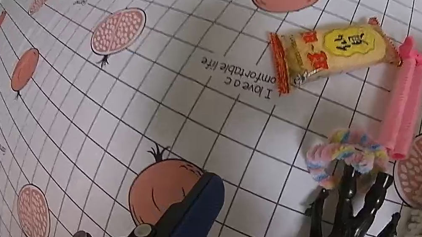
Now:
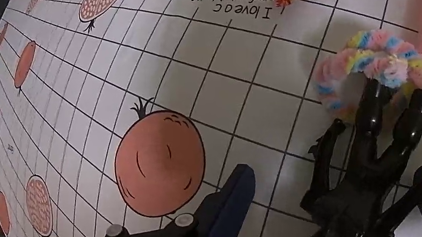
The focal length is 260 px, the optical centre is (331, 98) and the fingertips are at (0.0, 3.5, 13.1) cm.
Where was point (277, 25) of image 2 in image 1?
[275, 105]
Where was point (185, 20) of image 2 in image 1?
[199, 85]
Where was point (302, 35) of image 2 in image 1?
[295, 116]
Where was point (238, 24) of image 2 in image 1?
[245, 99]
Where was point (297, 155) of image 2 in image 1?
[287, 207]
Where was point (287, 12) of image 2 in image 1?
[284, 96]
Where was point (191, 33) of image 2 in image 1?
[205, 99]
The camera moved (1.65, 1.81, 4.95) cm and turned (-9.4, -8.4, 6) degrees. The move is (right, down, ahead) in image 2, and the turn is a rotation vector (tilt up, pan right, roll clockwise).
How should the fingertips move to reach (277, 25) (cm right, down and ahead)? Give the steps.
Same point in image 1: (275, 105)
Lens distortion: too large to triangulate
Depth by eye ≈ 13.8 cm
Right of the camera ≈ -3.1 cm
Down from the camera ≈ -4.1 cm
Offset = (right, down, depth) - fingertips = (-3.1, -4.1, 13.8) - (0.0, 3.5, 13.1) = (-3.1, -7.6, 0.7) cm
Would closing now pinch that exact spot? no
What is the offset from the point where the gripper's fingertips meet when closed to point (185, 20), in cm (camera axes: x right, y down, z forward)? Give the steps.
Same point in image 1: (199, 85)
Lens distortion: too large to triangulate
Depth by eye ≈ 13.9 cm
Right of the camera ≈ -9.2 cm
Down from the camera ≈ -4.9 cm
Offset = (right, down, depth) - fingertips = (-9.2, -4.9, 13.9) - (0.0, 3.5, 13.1) = (-9.2, -8.4, 0.8) cm
Would closing now pinch that exact spot? no
